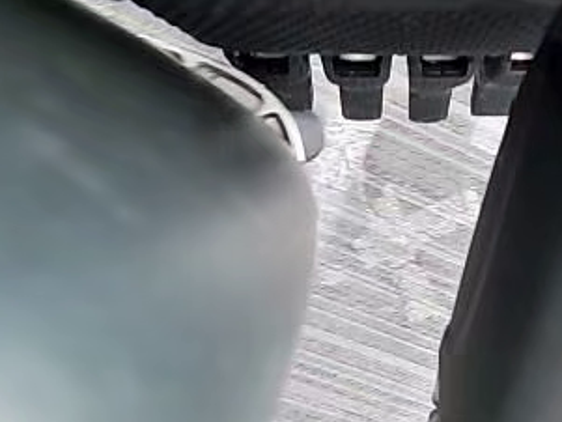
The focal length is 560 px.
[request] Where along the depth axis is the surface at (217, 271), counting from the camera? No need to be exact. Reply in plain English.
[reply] Somewhere near 8cm.
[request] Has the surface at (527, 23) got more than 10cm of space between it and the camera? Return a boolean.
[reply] False
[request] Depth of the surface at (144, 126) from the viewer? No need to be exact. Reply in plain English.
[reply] 9cm.
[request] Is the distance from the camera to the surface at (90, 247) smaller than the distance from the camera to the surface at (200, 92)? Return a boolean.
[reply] True
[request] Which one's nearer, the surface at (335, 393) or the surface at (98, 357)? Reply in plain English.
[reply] That would be the surface at (98, 357).
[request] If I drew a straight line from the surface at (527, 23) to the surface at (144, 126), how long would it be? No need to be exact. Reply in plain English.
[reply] The distance is about 5cm.
